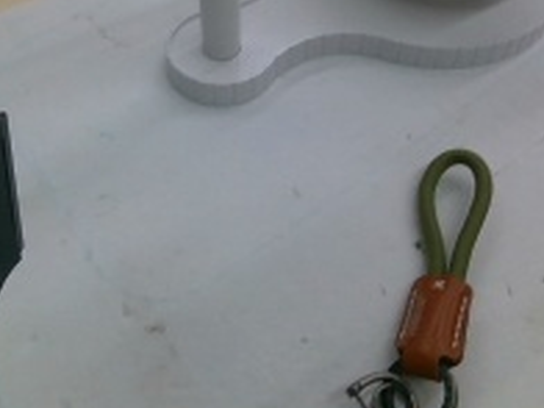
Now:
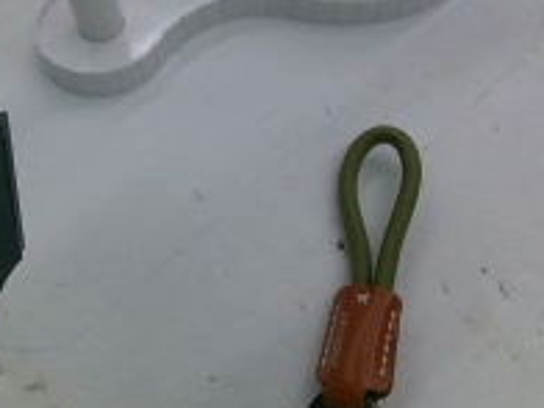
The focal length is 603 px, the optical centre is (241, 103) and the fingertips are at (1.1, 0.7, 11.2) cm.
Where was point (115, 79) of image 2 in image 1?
[231, 92]
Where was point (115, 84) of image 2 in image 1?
[230, 97]
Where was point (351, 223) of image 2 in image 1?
[428, 226]
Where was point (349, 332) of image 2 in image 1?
[427, 309]
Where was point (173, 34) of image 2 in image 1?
[281, 61]
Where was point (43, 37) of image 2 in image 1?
[173, 52]
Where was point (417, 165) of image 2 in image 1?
[489, 183]
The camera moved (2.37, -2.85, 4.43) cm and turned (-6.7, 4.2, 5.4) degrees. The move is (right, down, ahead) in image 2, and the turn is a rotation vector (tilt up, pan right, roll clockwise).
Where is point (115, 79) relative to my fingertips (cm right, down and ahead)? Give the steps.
Match in image 1: (231, 92)
Lens distortion: small
With the camera's turn undone = (231, 92) rotated by (6.7, -4.2, -5.4) degrees = (182, 24)
Disparity in x = 182 - 115 = 67 px
Pixels from centre = 182 - 241 = -59 px
Depth = (focal length * move right - pixels from centre * move ahead) / disparity = (603 * 2.37 - (-59) * 4.43) / 67 = (1429.11 - (-261.37)) / 67 = 1690.48 / 67 = 25.2 cm
Right of the camera = (x - centre x) * depth / focal length = (115 - 241) * 25.2 / 603 = -5.3 cm
Down from the camera = (y - centre y) * depth / focal length = (79 - 103) * 25.2 / 603 = -1.0 cm
Offset = (right, down, depth) - fingertips = (-5.3, -1.0, 25.2) - (1.1, 0.7, 11.2) = (-6.4, -1.7, 14.0) cm
Between the fingers? no
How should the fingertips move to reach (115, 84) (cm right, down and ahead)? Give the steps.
Match in image 1: (230, 97)
Lens distortion: small
With the camera's turn undone = (230, 97) rotated by (6.7, -4.2, -5.4) degrees = (182, 29)
Disparity in x = 182 - 115 = 67 px
Pixels from centre = 182 - 241 = -59 px
Depth = (focal length * move right - pixels from centre * move ahead) / disparity = (603 * 2.37 - (-59) * 4.43) / 67 = (1429.11 - (-261.37)) / 67 = 1690.48 / 67 = 25.2 cm
Right of the camera = (x - centre x) * depth / focal length = (115 - 241) * 25.2 / 603 = -5.3 cm
Down from the camera = (y - centre y) * depth / focal length = (84 - 103) * 25.2 / 603 = -0.8 cm
Offset = (right, down, depth) - fingertips = (-5.3, -0.8, 25.2) - (1.1, 0.7, 11.2) = (-6.4, -1.5, 14.0) cm
Between the fingers? no
